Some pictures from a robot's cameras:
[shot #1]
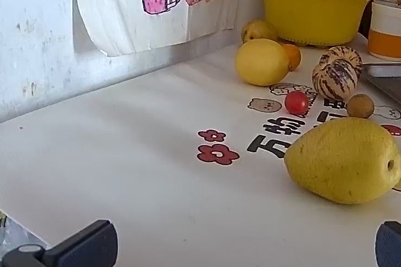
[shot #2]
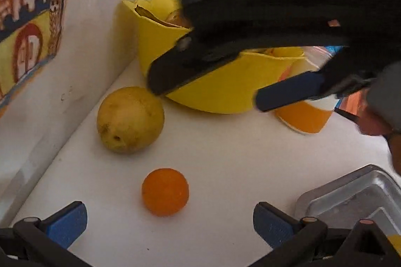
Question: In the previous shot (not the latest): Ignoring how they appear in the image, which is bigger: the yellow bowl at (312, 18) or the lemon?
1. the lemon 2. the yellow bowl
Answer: 2.

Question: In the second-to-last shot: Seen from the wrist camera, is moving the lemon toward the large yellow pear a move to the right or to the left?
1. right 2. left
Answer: 1.

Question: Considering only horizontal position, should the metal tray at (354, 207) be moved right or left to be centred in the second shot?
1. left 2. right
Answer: 1.

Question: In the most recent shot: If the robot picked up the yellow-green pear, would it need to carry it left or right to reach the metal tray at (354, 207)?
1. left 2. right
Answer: 2.

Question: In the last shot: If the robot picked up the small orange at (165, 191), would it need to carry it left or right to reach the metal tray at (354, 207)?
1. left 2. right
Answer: 2.

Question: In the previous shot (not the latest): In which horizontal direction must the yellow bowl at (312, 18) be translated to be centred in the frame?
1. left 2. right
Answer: 1.

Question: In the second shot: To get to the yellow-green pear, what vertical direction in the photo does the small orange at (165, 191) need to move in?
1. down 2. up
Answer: 2.

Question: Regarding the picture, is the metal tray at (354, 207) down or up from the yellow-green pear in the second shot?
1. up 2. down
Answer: 2.

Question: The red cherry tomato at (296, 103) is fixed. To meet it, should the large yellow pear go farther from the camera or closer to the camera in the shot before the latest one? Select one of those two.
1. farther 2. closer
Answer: 1.

